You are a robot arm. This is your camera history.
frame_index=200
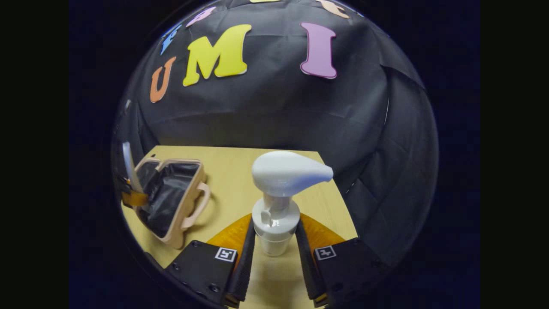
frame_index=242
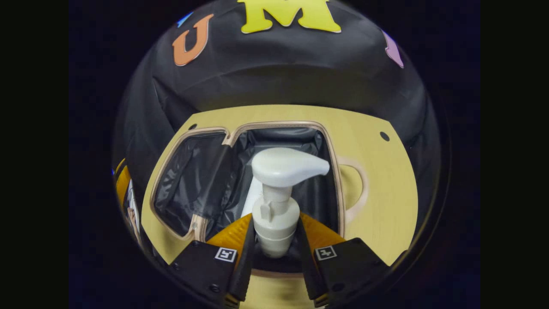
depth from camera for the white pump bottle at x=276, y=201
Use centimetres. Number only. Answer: 8.8
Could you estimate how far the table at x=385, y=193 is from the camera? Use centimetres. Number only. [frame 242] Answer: 25.0
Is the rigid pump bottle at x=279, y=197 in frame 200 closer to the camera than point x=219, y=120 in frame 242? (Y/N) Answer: Y
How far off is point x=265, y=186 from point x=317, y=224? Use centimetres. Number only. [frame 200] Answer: 7.3
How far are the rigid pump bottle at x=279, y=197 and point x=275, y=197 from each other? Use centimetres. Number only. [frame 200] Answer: 0.3
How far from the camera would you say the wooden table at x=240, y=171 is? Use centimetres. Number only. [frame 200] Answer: 48.0
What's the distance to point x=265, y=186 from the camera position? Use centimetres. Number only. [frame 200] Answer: 7.8
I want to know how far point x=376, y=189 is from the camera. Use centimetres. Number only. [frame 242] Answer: 26.5
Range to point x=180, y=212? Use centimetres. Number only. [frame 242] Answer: 25.2
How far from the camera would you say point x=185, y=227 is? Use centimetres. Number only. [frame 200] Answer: 23.1
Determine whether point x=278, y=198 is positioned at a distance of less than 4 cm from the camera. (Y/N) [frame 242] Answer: N
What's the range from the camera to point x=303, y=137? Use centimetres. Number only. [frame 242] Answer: 35.3
